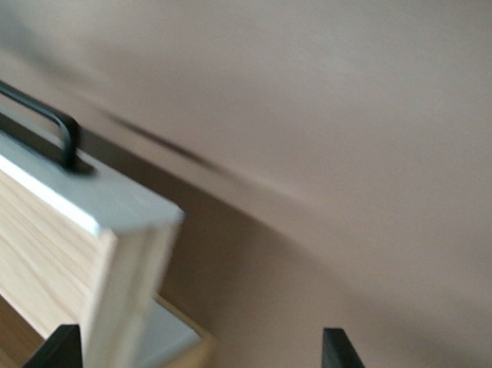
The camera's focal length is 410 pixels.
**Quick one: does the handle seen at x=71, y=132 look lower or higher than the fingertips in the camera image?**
Higher.

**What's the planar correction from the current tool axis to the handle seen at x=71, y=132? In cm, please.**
Left: 11.5 centimeters; up: 8.3 centimeters.

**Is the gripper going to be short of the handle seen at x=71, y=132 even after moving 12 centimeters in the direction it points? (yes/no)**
Yes.

